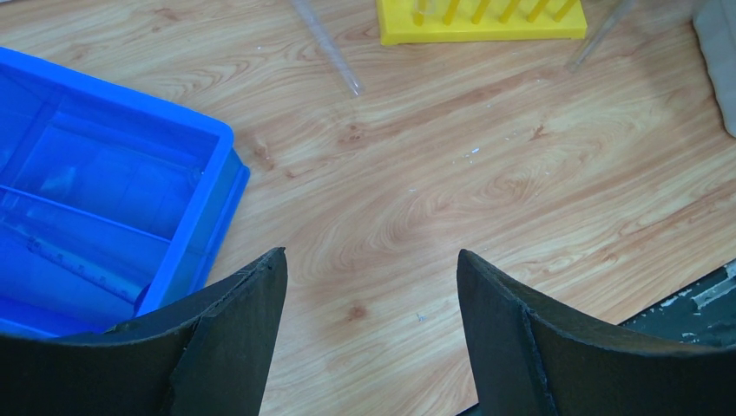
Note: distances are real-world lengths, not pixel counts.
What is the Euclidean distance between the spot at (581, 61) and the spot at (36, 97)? approximately 0.535 m
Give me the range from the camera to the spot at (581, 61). approximately 0.418 m
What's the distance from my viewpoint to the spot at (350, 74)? approximately 0.382 m
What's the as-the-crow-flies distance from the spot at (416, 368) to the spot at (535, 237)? approximately 0.170 m
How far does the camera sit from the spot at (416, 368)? approximately 0.328 m
